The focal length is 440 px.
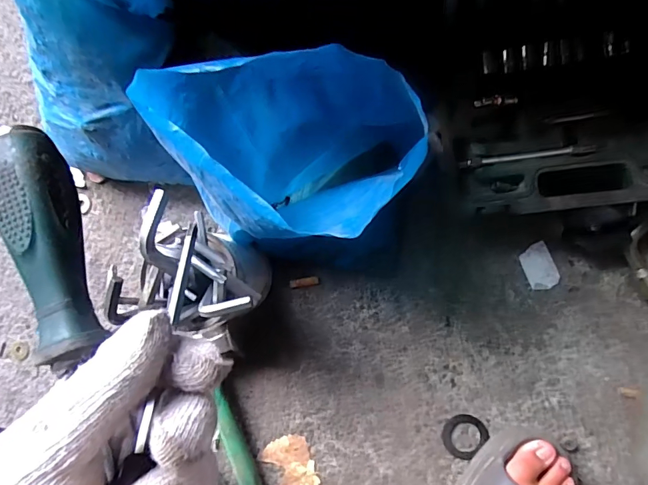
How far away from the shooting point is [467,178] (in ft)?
1.546

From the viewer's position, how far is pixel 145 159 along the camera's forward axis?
1.684 feet

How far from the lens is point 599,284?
0.519 meters

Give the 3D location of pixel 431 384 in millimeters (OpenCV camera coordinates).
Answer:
(133, 176, 543)

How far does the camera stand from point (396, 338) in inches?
21.75

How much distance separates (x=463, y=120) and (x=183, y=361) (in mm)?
407

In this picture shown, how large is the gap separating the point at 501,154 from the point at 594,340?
0.252m

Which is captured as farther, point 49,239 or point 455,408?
point 455,408

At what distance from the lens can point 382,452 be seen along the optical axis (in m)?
0.550

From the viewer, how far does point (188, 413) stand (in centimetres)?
16.8

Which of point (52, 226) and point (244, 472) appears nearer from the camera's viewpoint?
point (52, 226)

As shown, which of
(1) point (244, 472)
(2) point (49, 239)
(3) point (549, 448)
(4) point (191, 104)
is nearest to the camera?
(2) point (49, 239)

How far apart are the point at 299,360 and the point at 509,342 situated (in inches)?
10.39

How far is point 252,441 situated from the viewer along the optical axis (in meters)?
0.574

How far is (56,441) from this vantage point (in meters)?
0.150

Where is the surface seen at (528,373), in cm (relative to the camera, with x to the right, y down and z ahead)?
(24.7, 15.8, 52.9)

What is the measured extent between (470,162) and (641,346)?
30.3 centimetres

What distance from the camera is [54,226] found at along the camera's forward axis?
0.190 metres

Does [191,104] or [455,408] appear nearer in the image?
[191,104]

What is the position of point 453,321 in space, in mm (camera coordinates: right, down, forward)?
(160, 98, 541)

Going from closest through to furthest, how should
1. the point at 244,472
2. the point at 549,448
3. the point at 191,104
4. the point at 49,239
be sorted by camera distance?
the point at 49,239 < the point at 191,104 < the point at 549,448 < the point at 244,472

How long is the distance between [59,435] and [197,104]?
11.87 inches

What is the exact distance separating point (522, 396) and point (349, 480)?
0.239m
